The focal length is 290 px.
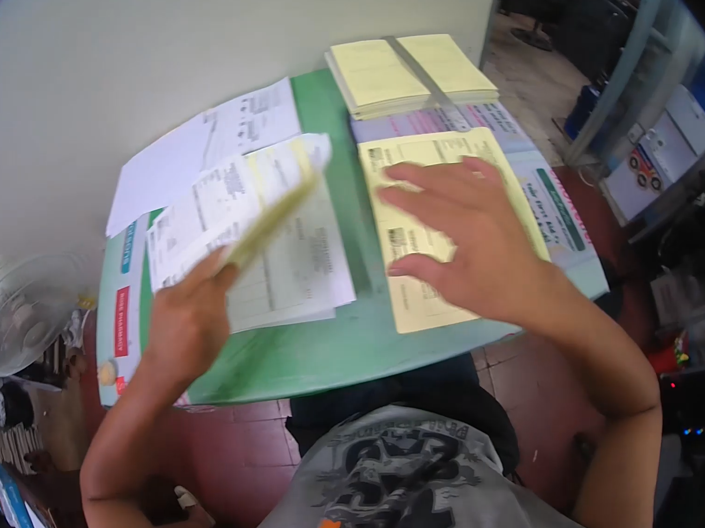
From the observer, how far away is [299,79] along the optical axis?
525mm

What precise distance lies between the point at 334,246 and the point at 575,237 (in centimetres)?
36.2

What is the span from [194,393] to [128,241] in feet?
1.10

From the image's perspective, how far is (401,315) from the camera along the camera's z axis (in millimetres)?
308

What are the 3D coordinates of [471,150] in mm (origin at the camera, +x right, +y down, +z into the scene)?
(180, -171, 379)

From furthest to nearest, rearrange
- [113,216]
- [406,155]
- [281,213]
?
[113,216] → [406,155] → [281,213]

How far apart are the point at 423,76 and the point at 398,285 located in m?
0.40

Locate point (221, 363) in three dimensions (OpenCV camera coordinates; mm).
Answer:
(-170, 131, 328)

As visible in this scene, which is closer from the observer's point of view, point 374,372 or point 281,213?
point 281,213

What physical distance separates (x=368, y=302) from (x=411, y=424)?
18.0 cm

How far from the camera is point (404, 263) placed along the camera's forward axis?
8.70 inches

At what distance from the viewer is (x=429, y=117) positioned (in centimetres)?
44.2

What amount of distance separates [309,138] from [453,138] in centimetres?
22.0

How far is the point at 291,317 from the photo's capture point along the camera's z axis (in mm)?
325

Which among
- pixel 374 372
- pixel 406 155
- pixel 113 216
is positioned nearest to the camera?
pixel 374 372

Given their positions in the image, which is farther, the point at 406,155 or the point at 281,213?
the point at 406,155

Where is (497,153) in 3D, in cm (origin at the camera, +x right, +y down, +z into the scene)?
(21.8, -16.5, 36.4)

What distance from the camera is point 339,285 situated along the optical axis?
12.71 inches

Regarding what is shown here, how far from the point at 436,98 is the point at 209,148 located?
43.3 centimetres

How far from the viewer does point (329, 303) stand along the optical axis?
323 mm

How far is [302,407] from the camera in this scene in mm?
482

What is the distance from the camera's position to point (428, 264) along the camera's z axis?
0.692 ft
